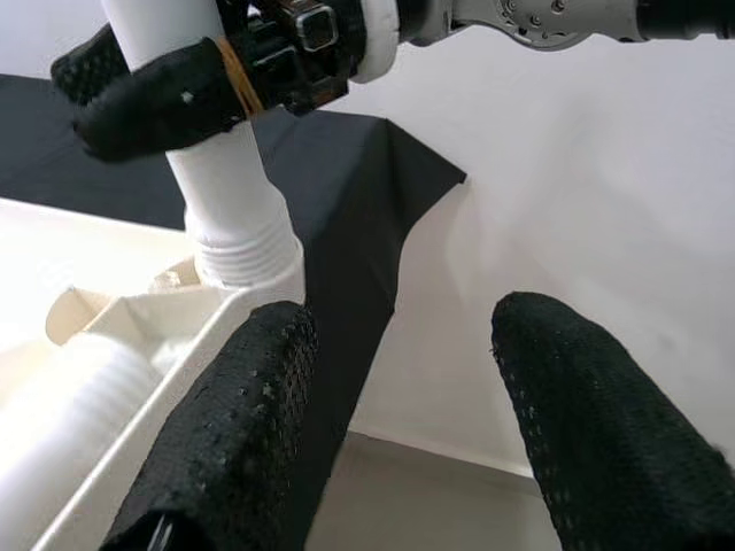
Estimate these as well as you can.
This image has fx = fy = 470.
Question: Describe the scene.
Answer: Two open black gripper fingers reach in from the bottom, in front of a plain white wall and a table draped in black cloth. At the top, another robot arm with a black gripper grasps a white cylindrical object above an off-white container. Another white cylindrical object lies in the container.

Question: does pixel column 100, row 468 sit further than 8.9 centimeters away from the lens
Write 1 for yes and 0 for no.
Answer: 1

Question: What depth would a depth sensor at the camera report for the spot seen at column 224, row 184? Round it.
Answer: 19 centimeters

Question: Which of pixel column 455, row 263 and pixel column 606, row 413 is at the greater distance from the camera?
Answer: Pixel column 455, row 263

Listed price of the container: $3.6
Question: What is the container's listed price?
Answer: The container's listed price is $3.6.

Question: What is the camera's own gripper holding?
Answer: It is holding nothing; its two black fingers are open and empty.

Question: Give an estimate of the distance between pixel column 455, row 263 and the spot seen at column 224, row 184. Round it.
Answer: 44 centimeters

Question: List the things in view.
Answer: Black gripper fingers, another robot arm, white cylindrical objects, off-white container, black cloth, wall, floor

